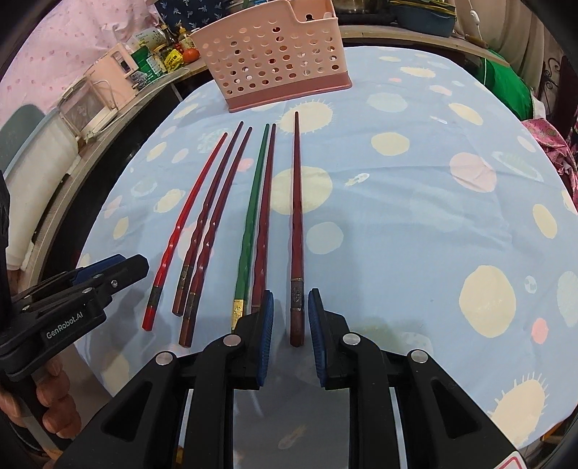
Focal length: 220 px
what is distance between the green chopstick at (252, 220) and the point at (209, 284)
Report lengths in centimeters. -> 5.7cm
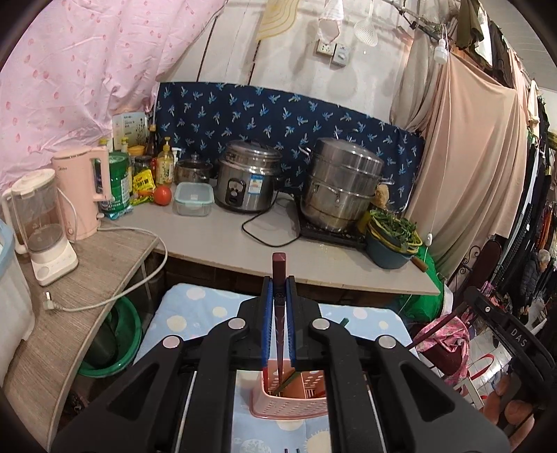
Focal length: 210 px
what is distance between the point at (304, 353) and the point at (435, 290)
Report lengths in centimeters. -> 90.8cm
